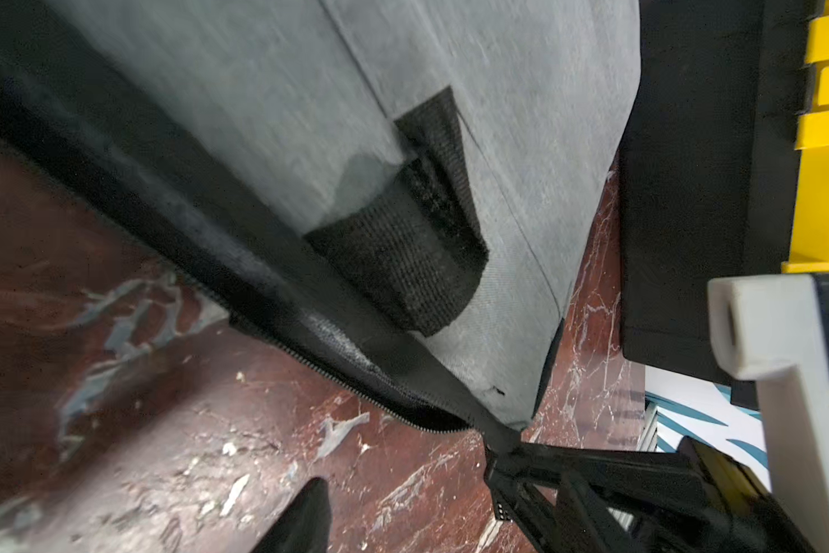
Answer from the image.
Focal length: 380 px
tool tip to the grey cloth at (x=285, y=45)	4.0 in
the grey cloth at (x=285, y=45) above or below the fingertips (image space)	above
